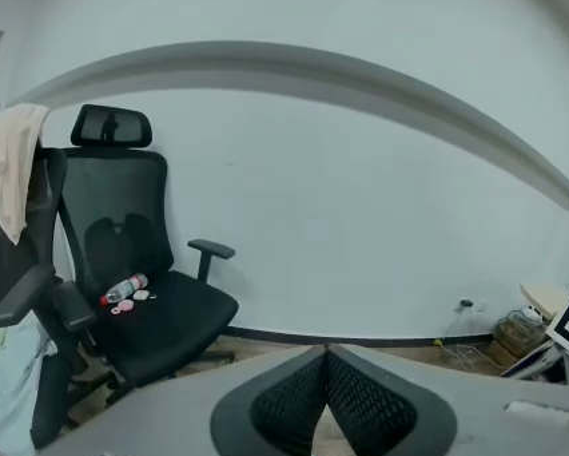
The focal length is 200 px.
* **proximity winner point 219,210 vs point 174,292:** Point 174,292
* **point 241,80 distance from viewpoint:** 848 millimeters
* **depth of point 270,71:** 826 millimeters
* **point 234,281 or point 286,110 nearer camera:** Point 286,110
* **distance camera to point 270,273:** 1062 millimeters
